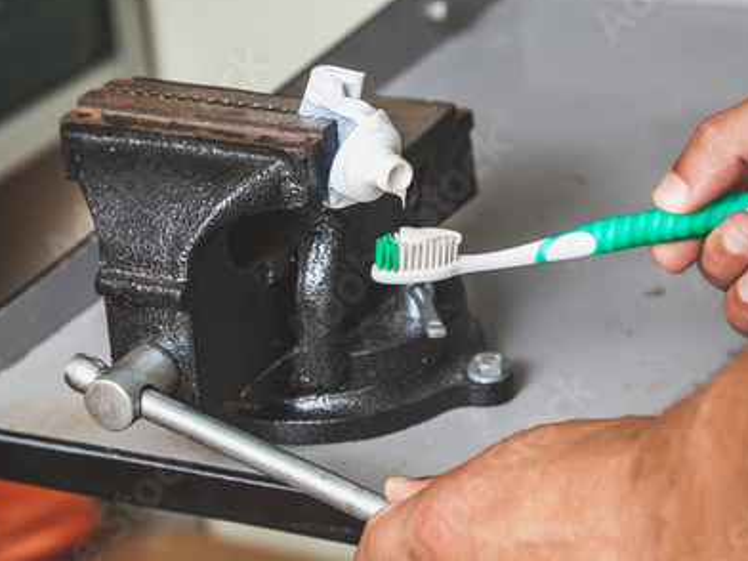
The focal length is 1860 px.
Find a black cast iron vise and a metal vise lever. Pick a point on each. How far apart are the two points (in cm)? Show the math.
Black cast iron vise: pixel (271, 258), depth ≈ 70.7 cm
Metal vise lever: pixel (222, 437), depth ≈ 66.6 cm
Difference in the image plane ≈ 6.5 cm
Depth difference = 70.7 − 66.6 = 4.1 cm
Straight-line distance = √(difference in the image plane² + depth difference²) = √(6.5² + 4.1²) = 7.7 cm
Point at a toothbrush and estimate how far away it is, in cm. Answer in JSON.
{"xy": [598, 237], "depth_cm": 71.5}
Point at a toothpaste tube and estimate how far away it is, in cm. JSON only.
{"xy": [355, 138], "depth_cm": 67.7}
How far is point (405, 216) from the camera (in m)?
0.760
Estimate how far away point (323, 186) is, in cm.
68.4
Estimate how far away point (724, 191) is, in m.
0.758
